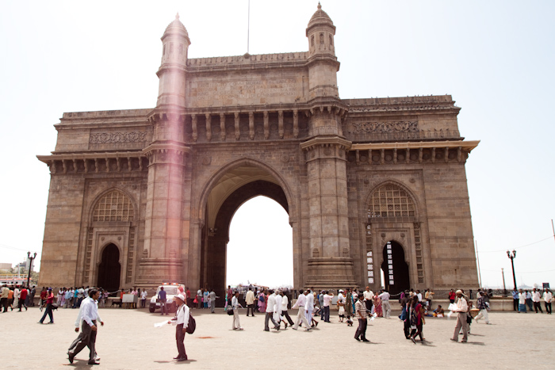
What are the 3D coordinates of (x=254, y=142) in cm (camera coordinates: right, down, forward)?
(-131, -248, 2542)

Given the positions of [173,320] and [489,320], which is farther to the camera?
[489,320]

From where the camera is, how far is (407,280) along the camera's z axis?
29.2 metres

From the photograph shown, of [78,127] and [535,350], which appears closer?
[535,350]

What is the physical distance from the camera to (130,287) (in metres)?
24.6

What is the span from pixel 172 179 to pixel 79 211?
6.87 metres

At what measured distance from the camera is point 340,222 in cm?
2309

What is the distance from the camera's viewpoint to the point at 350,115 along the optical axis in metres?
26.2

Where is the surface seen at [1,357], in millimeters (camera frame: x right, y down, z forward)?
(-5422, 3392, 8609)

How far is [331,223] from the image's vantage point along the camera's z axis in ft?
75.2

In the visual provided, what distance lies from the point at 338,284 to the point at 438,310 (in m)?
4.78

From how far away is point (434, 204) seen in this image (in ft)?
81.3

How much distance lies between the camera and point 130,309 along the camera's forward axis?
22516 millimetres

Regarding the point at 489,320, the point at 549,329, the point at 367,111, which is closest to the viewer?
the point at 549,329

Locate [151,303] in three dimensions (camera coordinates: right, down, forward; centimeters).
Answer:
(-591, 556, 2064)

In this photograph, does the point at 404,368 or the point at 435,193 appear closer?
the point at 404,368

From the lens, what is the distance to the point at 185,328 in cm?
890

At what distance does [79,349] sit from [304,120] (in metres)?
19.2

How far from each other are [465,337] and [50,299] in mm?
13200

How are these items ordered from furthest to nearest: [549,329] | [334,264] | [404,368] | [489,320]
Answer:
[334,264] → [489,320] → [549,329] → [404,368]

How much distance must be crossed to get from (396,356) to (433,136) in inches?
752

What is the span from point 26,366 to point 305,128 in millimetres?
19875

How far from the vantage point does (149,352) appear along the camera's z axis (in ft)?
31.8
